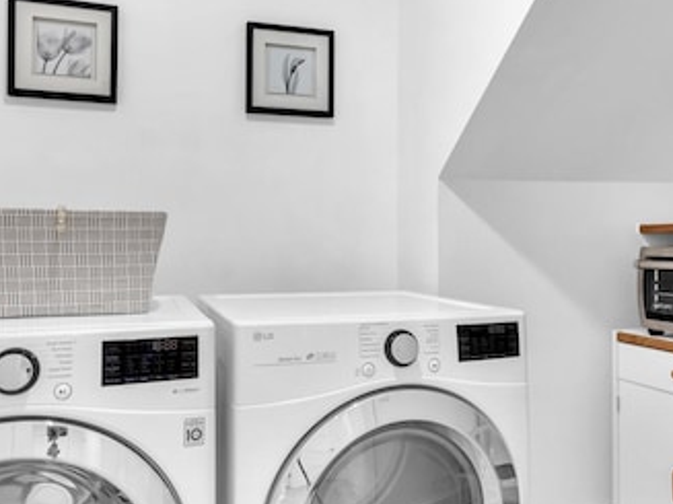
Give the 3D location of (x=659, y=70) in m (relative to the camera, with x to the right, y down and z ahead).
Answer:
(0.97, -0.54, 1.98)

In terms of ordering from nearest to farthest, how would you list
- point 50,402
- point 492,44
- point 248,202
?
point 50,402 → point 492,44 → point 248,202

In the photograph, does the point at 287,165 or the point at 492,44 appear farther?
the point at 287,165

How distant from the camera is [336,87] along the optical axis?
2352mm

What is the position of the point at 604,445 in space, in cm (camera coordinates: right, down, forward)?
(95, 69, 233)

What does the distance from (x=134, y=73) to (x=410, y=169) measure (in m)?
0.93

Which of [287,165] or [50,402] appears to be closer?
[50,402]

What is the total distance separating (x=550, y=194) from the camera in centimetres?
225

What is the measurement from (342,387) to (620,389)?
4.27 feet

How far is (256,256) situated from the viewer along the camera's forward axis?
7.32 feet

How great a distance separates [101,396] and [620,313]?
1830 mm

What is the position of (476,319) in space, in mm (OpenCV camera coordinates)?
(310, 150, 1469)

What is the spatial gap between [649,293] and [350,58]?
129 cm

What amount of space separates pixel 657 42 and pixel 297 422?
1.47 m

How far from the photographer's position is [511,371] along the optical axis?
147cm

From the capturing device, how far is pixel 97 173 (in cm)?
209

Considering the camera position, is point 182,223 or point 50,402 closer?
point 50,402

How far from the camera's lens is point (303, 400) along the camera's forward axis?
4.41 ft

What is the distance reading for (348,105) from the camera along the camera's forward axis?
2365mm

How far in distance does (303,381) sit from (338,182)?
1113 mm

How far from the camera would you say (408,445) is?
1.46 m

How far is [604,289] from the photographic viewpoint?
91.6 inches

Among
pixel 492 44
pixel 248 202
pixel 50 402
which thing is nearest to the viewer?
pixel 50 402
